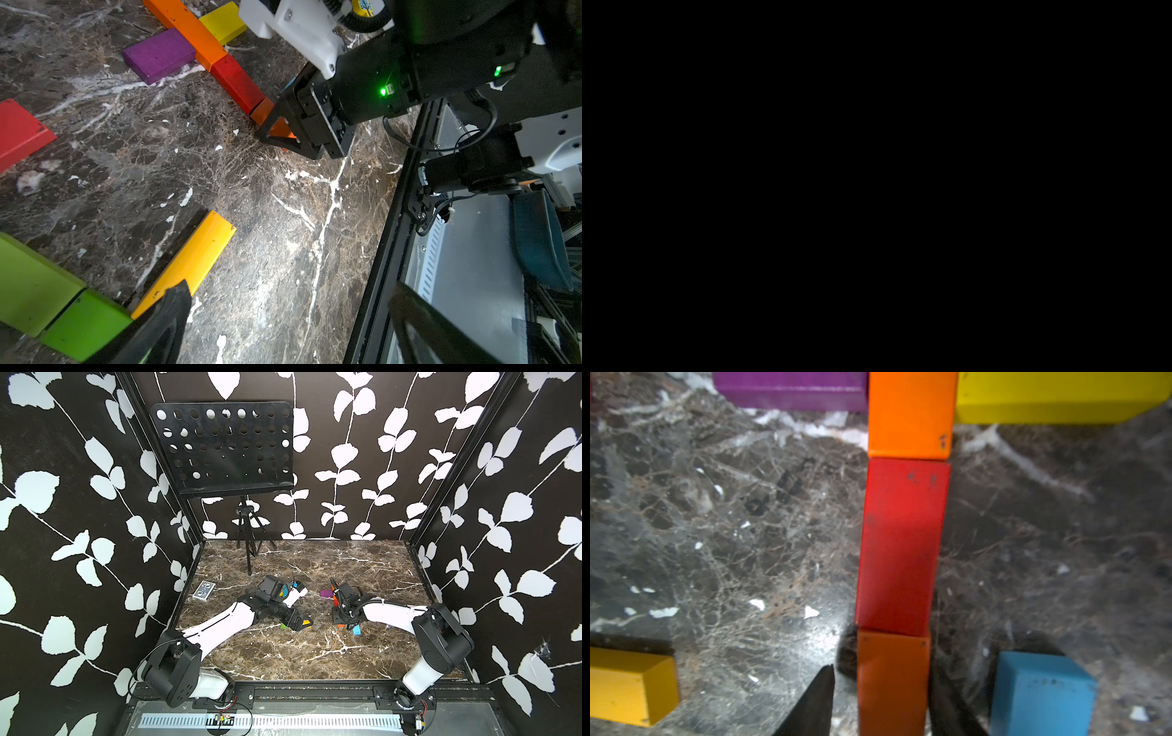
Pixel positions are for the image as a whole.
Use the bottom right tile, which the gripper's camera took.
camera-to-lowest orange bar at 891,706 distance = 83 millimetres
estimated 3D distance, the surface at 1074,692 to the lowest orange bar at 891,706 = 68 millimetres
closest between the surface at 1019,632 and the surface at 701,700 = The surface at 1019,632
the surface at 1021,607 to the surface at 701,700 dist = 176 millimetres
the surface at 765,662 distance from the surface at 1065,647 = 142 millimetres
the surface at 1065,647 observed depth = 87 millimetres
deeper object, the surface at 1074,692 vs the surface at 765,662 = The surface at 765,662
